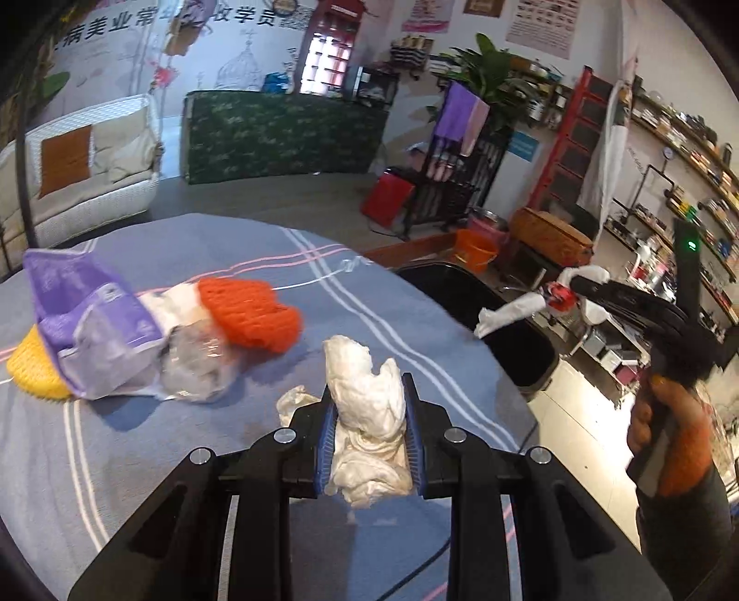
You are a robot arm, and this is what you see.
**Question:** Check the photo: how much farther is the bin at (471, 305) than the crumpled white tissue wad at (365, 393)? A rough figure will do. Answer in a sentence.
**Answer:** The extra depth of the bin at (471, 305) over the crumpled white tissue wad at (365, 393) is 423 millimetres.

**Question:** does the green-covered counter at (282, 134) sit further than 3000 millimetres away from the lens
**Answer:** nope

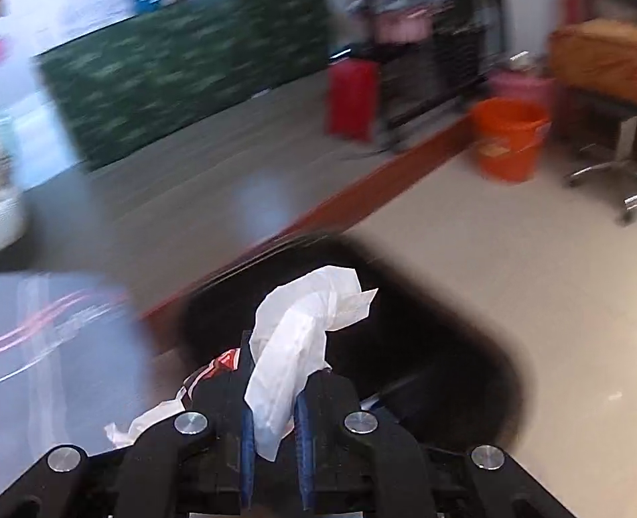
**Question:** Check the photo: how much farther is the orange bucket at (509, 138) than the white tissue at (301, 332)? A rough figure will do. Answer in a sentence.
**Answer:** The extra depth of the orange bucket at (509, 138) over the white tissue at (301, 332) is 1213 millimetres.

**Question:** does the spot at (620, 155) sit further than 3000 millimetres away from the lens
**Answer:** nope

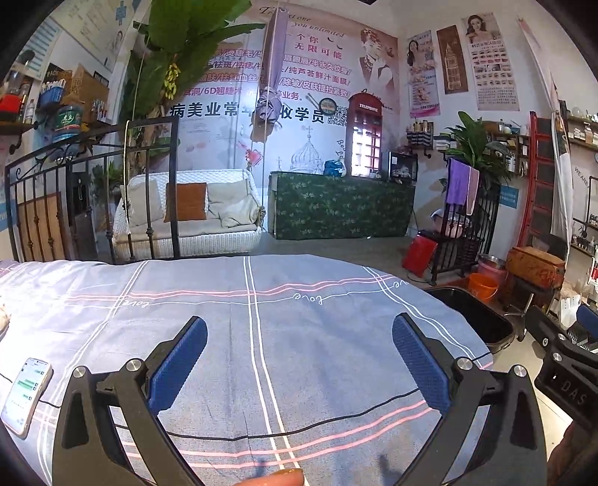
**Question:** Check the photo: how much farther is the white wicker swing sofa at (187, 225) than the spot at (190, 391)? A rough figure will do. Answer in a sentence.
**Answer:** The extra depth of the white wicker swing sofa at (187, 225) over the spot at (190, 391) is 1304 millimetres.

**Question:** does the spot at (104, 273) sit further than 300 millimetres away from the lens
**Answer:** yep

